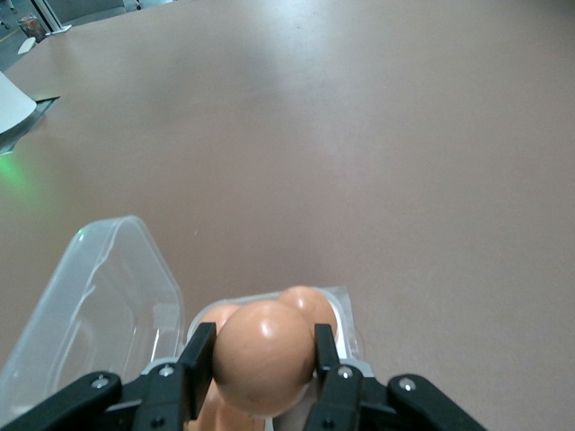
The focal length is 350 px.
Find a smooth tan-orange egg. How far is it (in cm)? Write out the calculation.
Pixel: (264, 349)
Endpoints: (213, 359), (314, 359)
Size in the image = 314 - 213 = 101 px
Physical size ≈ 3.8 cm
Depth = focal length · physical size / size in the image = 350 · 3.8 / 101 = 13.2 cm
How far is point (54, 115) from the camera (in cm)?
62.4
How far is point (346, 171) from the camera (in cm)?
36.1
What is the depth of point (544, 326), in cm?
21.8
